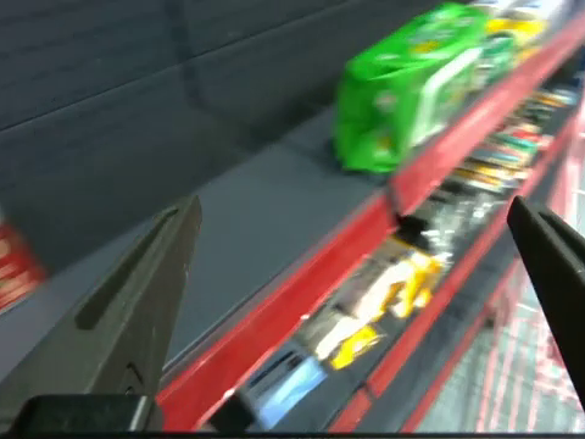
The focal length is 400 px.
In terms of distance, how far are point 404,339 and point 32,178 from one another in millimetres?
590

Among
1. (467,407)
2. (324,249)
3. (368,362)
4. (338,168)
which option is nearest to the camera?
(324,249)

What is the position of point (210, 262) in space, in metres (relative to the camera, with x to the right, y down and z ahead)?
(-0.061, 0.033, 0.316)

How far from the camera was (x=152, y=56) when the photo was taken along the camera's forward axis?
1.597 feet

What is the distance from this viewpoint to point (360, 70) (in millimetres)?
310

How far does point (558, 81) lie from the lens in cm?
134.9

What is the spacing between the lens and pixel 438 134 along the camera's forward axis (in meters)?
0.404

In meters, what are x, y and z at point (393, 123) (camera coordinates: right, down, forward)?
(0.082, -0.077, 0.324)

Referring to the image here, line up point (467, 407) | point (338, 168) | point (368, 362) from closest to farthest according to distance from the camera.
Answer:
1. point (338, 168)
2. point (368, 362)
3. point (467, 407)

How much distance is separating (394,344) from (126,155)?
51.1 centimetres

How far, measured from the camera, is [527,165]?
3.373ft

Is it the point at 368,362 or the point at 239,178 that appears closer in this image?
the point at 239,178

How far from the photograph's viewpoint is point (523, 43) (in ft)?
1.719

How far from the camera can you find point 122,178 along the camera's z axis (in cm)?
42.4

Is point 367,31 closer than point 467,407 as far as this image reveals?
Yes

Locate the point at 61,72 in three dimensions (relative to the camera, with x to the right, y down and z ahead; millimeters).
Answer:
(-228, -146, 433)

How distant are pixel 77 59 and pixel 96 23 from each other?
0.041 metres

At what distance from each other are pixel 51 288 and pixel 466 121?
0.420 metres

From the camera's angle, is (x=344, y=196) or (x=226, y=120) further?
(x=226, y=120)

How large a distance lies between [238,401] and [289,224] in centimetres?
41.4

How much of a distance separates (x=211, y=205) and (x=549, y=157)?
3.537 feet

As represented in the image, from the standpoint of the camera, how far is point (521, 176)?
0.998 metres

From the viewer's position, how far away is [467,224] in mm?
858
